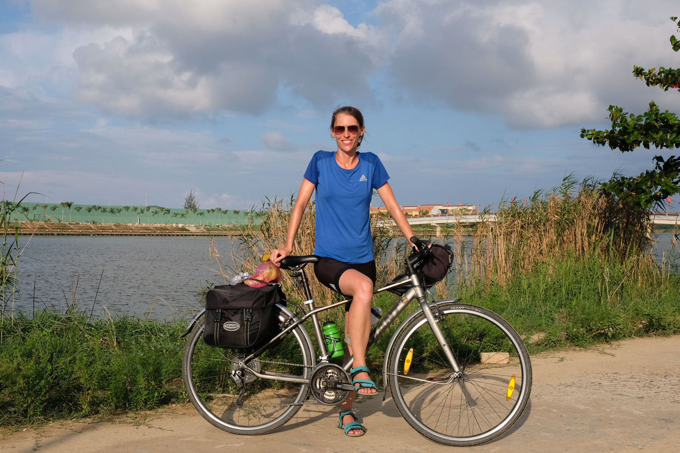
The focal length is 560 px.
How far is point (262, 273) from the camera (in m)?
3.707
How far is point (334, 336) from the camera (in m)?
3.666
